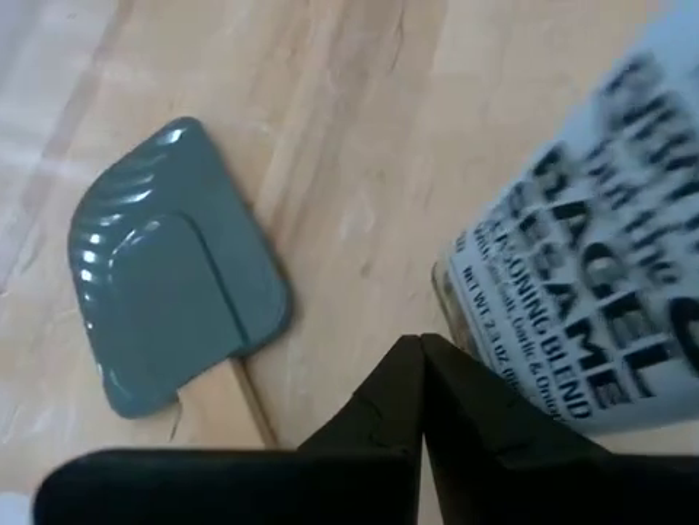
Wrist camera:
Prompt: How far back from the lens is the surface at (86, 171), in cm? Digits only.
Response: 18.5

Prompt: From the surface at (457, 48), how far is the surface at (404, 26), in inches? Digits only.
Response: 0.8

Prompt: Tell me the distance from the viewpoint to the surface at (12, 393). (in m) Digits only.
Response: 0.165

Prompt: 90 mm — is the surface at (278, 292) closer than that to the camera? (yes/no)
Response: No.

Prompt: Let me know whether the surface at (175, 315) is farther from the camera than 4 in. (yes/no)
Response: Yes.

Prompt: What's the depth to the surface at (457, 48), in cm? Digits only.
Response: 15.0

